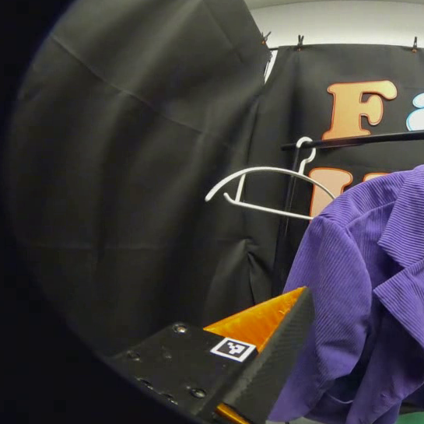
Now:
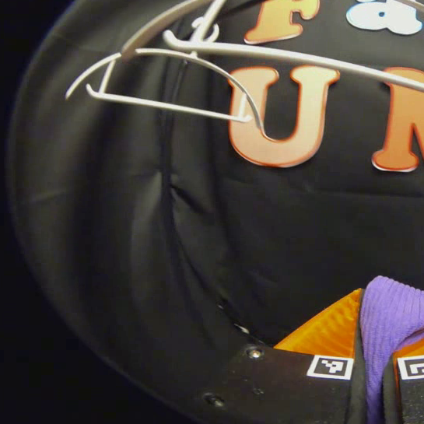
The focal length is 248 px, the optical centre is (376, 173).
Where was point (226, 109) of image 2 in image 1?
[307, 200]
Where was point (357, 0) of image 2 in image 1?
[414, 105]
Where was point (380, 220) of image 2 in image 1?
hidden
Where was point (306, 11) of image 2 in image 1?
[372, 116]
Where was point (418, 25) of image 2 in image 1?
out of view
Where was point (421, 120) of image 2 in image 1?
out of view
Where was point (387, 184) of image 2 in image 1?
out of view
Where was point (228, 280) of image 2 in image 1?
hidden
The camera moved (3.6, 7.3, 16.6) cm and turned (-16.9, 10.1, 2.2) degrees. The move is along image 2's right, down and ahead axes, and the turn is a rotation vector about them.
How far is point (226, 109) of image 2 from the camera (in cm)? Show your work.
Match in image 1: (307, 200)
Lens distortion: too large to triangulate
Estimated depth ≈ 59.5 cm
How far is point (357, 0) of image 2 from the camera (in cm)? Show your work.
Match in image 1: (414, 105)
Lens distortion: too large to triangulate
Estimated depth ≈ 55.4 cm
